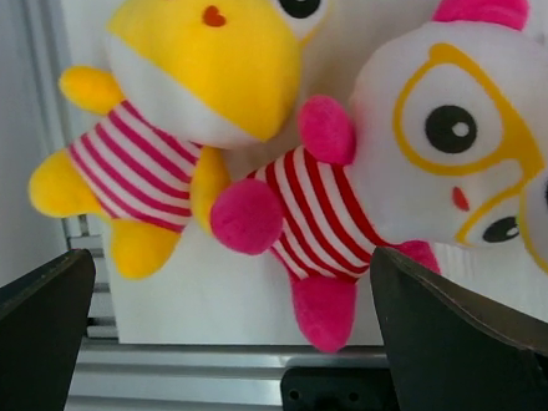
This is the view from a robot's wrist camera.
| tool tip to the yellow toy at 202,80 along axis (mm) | 119 |
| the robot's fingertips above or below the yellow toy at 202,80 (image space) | below |
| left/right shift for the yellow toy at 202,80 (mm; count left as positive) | +14 |
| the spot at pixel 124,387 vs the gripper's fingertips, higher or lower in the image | lower |
